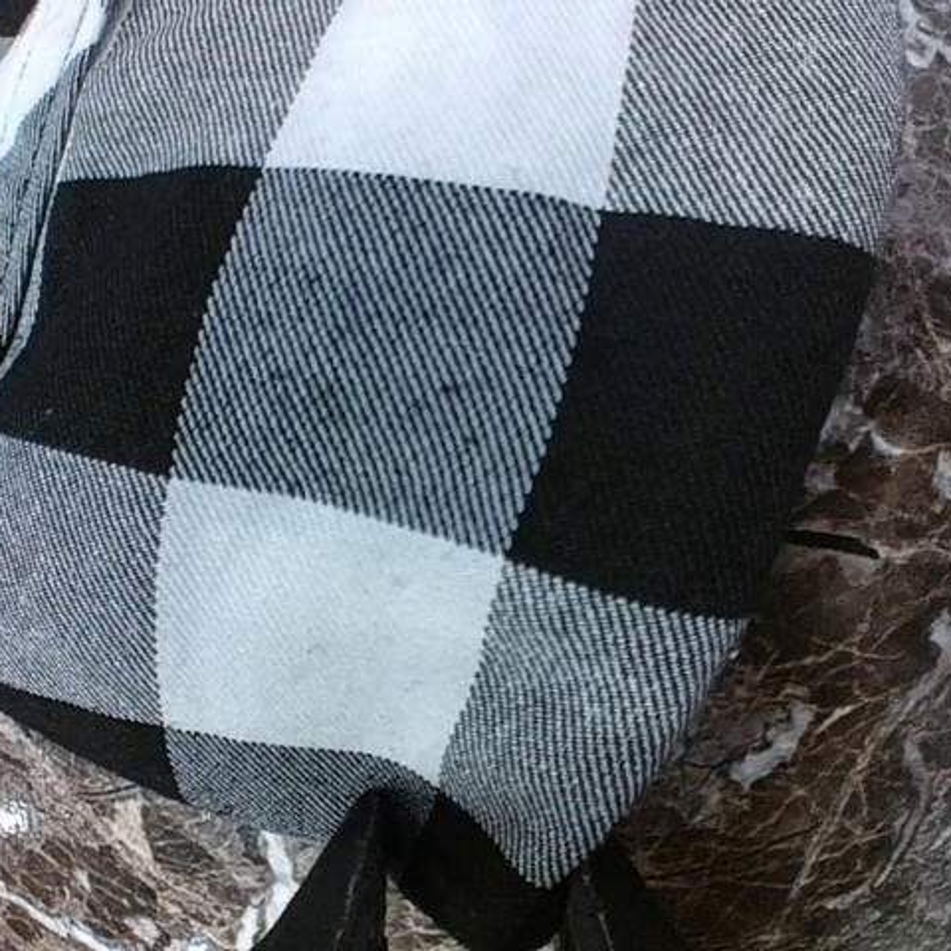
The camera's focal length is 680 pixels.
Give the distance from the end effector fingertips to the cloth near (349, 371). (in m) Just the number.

0.068

